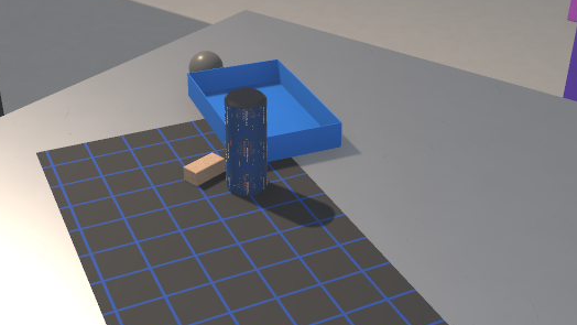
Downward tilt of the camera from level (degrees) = 31
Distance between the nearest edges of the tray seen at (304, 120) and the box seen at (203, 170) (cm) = 2.1
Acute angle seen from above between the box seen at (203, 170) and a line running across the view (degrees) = 48
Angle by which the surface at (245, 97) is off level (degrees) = 0
